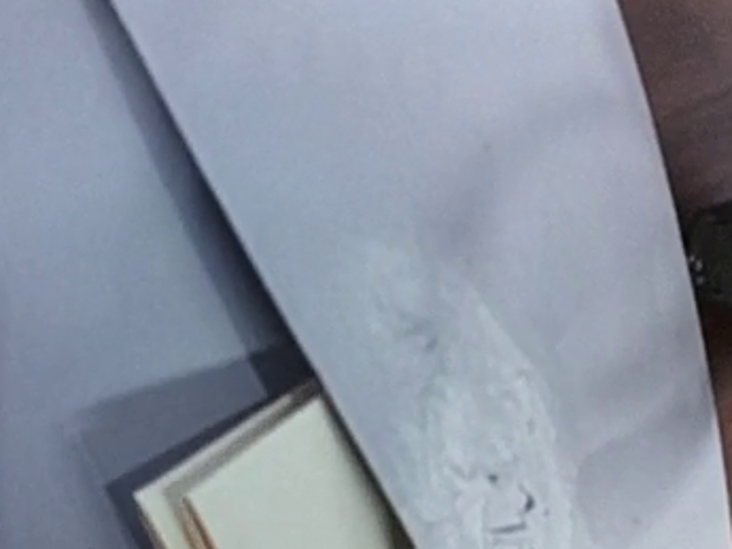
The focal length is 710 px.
What depth would a depth sensor at the camera report for the spot at (425,444)?
=> Depth: 9.5 cm.
Is the gap between the camera and the spot at (325,547) smaller than 4 cm?
=> No.
Distance of the spot at (228,335) from the lens?
=> Around 8.6 cm.
How far away from the viewer does the spot at (495,174) sit?
=> Roughly 10.5 cm from the viewpoint.
Less than 5 cm between the lens and the spot at (404,437)?
=> No.
Determine whether the spot at (66,388) is positioned at a distance of less than 3.8 cm from the camera.
=> No.
How far from the spot at (404,437) is the spot at (495,174)?
=> Best guess: 4.1 cm.
